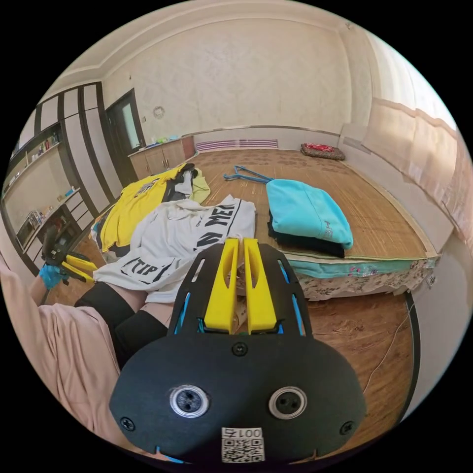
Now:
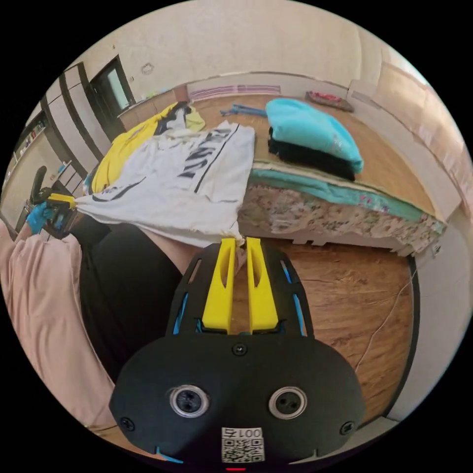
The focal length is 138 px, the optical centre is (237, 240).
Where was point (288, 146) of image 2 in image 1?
[285, 235]
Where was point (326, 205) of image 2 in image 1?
[319, 279]
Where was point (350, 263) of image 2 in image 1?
[346, 314]
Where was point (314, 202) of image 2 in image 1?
[307, 279]
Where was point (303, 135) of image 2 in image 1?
[299, 228]
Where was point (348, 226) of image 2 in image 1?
[340, 289]
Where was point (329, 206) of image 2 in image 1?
[321, 279]
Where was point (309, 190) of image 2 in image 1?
[303, 271]
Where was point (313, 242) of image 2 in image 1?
[309, 299]
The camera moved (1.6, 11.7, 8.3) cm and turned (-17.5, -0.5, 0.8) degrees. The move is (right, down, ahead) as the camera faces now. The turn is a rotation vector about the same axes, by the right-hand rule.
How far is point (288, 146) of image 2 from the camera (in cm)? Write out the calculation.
In image 1: (285, 235)
Lens distortion: too large to triangulate
Depth ~ 32.6 cm
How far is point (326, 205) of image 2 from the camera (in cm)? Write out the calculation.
In image 1: (319, 279)
Lens distortion: too large to triangulate
Depth ~ 40.6 cm
